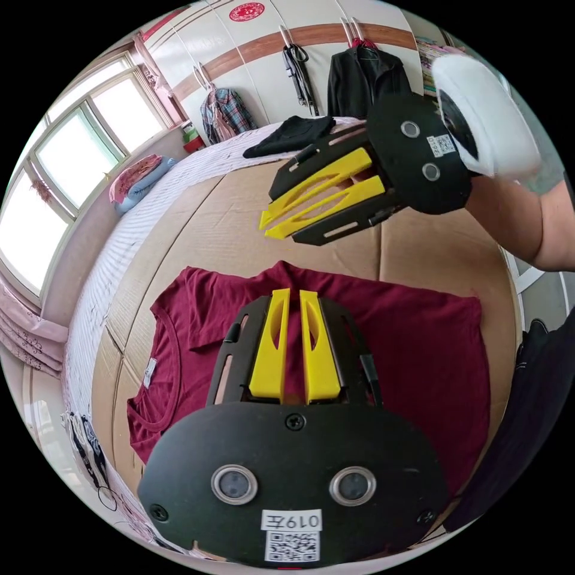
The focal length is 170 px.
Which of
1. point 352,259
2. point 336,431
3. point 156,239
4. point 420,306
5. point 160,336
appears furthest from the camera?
point 156,239

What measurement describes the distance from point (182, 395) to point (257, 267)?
0.986ft

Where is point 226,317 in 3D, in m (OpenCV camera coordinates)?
(-0.115, 0.046, 0.290)

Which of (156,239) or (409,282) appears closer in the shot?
(409,282)

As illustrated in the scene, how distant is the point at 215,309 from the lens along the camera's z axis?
30.5 cm

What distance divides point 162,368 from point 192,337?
0.125 metres

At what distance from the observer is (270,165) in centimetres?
54.4

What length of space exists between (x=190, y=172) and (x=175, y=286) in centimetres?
124.8

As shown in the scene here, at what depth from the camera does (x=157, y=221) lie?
0.732 metres

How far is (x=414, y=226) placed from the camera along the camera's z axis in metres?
0.270

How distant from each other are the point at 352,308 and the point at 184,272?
391 millimetres

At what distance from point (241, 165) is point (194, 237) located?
0.515 m

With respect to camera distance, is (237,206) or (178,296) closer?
(178,296)

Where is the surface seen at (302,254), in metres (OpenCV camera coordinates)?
(0.023, -0.070, 0.316)

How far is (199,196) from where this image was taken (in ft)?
2.053

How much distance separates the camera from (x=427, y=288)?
0.220 meters

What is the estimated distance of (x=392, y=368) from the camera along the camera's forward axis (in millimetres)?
191

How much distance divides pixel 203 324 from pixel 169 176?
1.868m

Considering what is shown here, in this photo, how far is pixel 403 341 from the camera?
7.89 inches

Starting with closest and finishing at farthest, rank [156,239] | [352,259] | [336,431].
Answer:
[336,431]
[352,259]
[156,239]

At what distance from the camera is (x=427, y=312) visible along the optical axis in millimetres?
202

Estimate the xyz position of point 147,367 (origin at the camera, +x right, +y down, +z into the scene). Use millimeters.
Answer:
(-360, 192, 307)

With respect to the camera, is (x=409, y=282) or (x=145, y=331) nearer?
(x=409, y=282)
